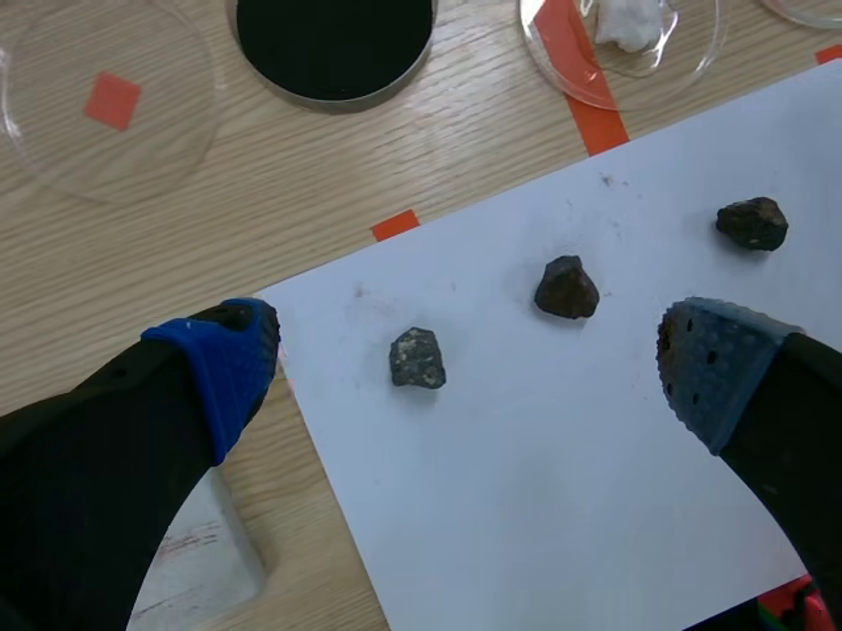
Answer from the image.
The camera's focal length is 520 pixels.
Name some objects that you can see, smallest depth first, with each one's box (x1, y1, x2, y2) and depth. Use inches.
- dark rock: [389, 327, 446, 389], 8.0 in
- dark rock: [534, 256, 600, 319], 8.2 in
- dark rock: [716, 197, 789, 251], 8.3 in
- clear petri dish: [3, 0, 217, 204], 8.6 in
- orange tape: [84, 72, 141, 131], 8.6 in
- black round disc: [237, 0, 434, 101], 8.6 in
- white paper sheet: [263, 62, 842, 631], 8.8 in
- orange tape: [372, 209, 420, 242], 8.8 in
- clear petri dish: [520, 0, 728, 110], 8.9 in
- orange tape: [534, 0, 629, 155], 8.9 in

